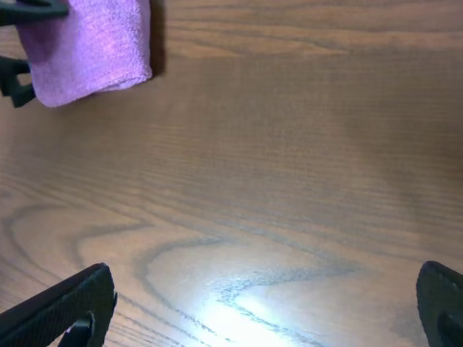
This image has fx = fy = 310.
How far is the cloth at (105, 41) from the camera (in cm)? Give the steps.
Real size ≈ 14.1 cm
Opposite edges: (29, 62), (148, 30)
Size in pixels = sqrt((148 - 29)^2 + (62 - 30)^2) = 123 px
Depth = focal length * real size / size in pixels = 310 * 14.1 / 123 = 35.5 cm
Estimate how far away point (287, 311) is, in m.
0.245
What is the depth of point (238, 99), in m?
0.302
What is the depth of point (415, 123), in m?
0.243
